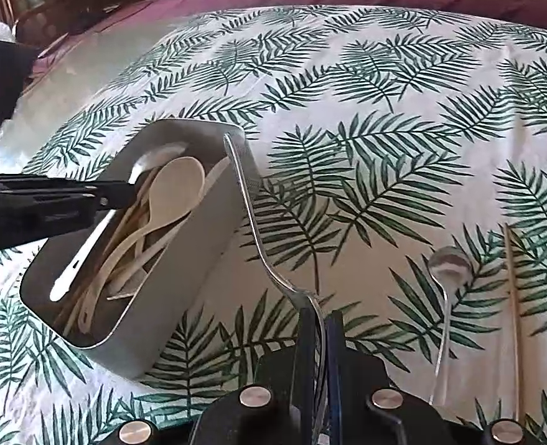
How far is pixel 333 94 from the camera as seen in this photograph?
1.320ft

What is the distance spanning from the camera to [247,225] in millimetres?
308

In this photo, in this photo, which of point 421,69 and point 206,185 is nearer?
point 206,185

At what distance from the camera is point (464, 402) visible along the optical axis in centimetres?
18.2

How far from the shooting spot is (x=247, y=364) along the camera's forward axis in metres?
0.232

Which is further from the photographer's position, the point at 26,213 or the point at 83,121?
the point at 83,121

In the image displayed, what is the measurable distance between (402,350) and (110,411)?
0.202 metres

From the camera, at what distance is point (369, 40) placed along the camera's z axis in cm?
47.8

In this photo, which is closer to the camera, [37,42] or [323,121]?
[323,121]

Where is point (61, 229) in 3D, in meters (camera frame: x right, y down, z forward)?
(-0.112, 0.003, 0.179)

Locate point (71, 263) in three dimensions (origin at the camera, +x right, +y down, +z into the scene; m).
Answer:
(-0.173, 0.034, 0.294)

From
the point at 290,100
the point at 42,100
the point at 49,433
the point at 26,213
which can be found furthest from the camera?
the point at 42,100

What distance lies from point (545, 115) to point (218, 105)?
0.371m

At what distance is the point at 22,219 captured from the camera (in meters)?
0.159

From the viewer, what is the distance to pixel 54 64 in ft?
2.714

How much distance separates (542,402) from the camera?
0.165m

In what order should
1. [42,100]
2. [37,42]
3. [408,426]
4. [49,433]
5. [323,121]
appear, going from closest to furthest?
[408,426] < [49,433] < [323,121] < [42,100] < [37,42]

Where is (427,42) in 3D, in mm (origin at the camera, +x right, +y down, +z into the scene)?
(201, -245, 447)

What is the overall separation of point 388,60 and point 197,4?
102.7cm

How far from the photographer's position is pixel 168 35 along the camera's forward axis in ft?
2.234

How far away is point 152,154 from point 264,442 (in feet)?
1.047

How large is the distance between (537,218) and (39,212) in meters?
0.329

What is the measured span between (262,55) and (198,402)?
45.5 centimetres
